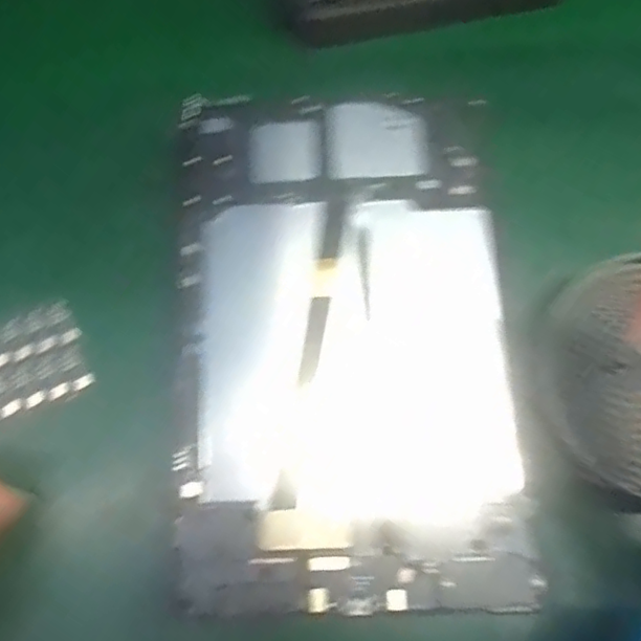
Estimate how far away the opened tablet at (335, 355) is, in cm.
29.1
